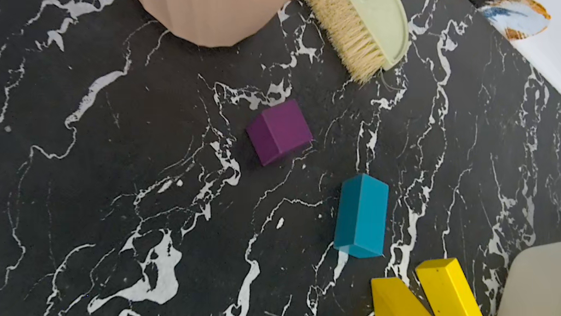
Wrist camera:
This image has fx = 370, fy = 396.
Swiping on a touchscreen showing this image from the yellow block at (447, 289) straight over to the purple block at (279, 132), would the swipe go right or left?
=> Left
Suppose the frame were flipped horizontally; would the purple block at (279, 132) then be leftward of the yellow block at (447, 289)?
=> No
